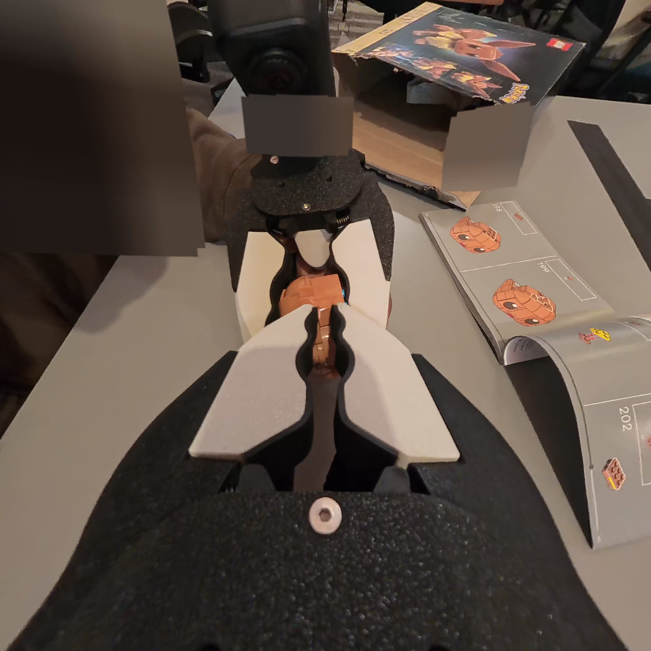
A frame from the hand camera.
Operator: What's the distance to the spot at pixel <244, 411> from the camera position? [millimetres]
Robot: 73 millimetres
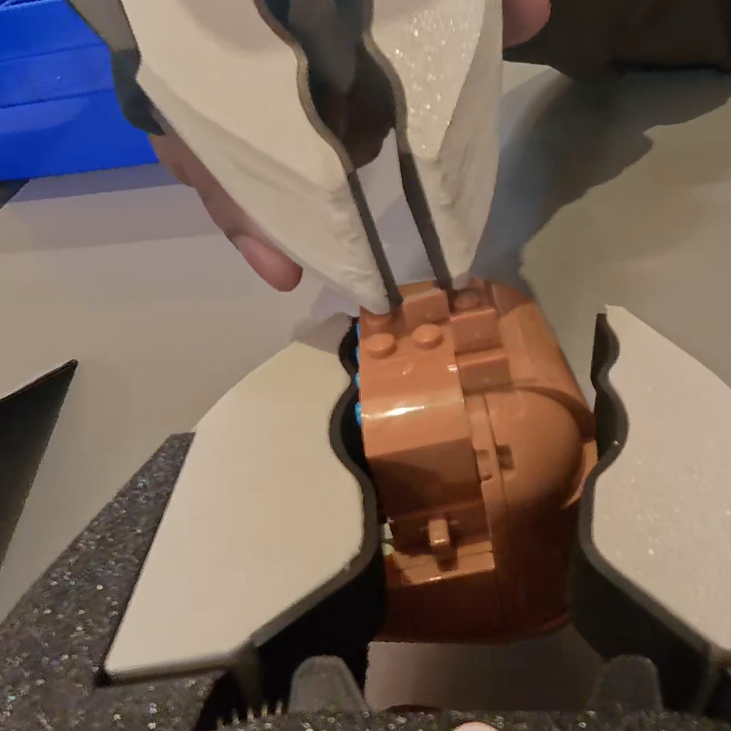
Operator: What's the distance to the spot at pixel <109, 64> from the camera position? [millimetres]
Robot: 372 millimetres
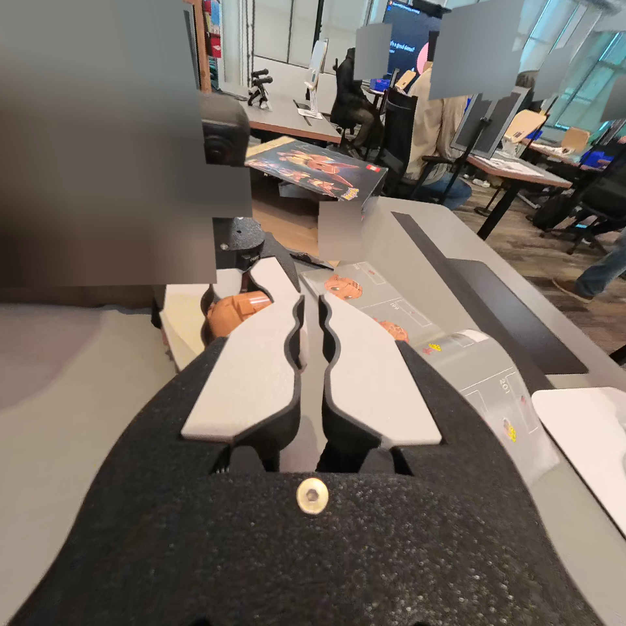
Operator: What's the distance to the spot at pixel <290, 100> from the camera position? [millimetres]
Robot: 2162 millimetres
